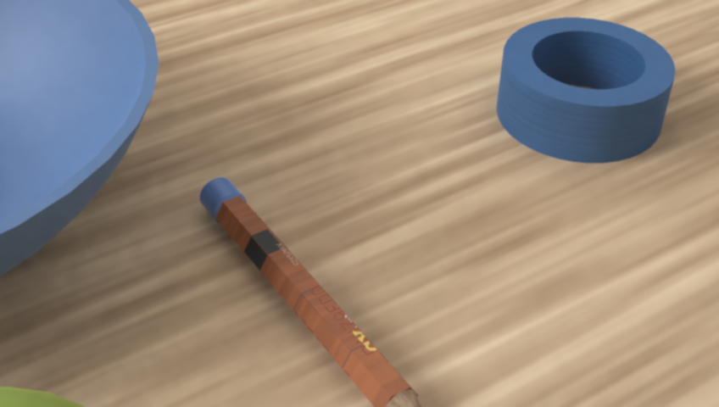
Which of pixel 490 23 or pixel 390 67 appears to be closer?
pixel 390 67

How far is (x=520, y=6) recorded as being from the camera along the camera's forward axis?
0.351 metres

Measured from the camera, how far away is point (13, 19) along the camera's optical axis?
0.943ft

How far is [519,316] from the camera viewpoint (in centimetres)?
23.5

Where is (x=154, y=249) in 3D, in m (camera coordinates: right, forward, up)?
(-0.051, 0.250, -0.011)

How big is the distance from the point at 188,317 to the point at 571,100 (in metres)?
0.117

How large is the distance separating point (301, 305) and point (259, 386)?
0.068ft

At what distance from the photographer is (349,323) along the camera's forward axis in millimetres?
220

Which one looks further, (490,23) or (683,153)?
(490,23)

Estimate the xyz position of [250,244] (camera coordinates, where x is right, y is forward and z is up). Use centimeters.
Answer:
(-2.6, 24.2, -1.0)

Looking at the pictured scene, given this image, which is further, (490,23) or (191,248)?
(490,23)

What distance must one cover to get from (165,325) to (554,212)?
10.4cm

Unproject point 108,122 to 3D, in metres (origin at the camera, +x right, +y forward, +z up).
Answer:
(-0.064, 0.255, 0.020)

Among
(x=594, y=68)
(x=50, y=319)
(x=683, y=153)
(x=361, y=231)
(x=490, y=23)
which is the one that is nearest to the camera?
(x=50, y=319)

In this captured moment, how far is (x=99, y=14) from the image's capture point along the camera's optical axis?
271 mm

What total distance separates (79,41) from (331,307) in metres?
0.111

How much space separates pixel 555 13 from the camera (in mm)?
348

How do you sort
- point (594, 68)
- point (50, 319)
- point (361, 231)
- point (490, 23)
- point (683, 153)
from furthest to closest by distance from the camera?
1. point (490, 23)
2. point (594, 68)
3. point (683, 153)
4. point (361, 231)
5. point (50, 319)

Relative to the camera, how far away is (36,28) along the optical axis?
28.5 centimetres

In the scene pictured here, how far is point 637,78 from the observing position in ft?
0.966

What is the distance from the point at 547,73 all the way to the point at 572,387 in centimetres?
12.0

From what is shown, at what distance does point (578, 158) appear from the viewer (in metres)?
0.281

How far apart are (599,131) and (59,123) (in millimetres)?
146
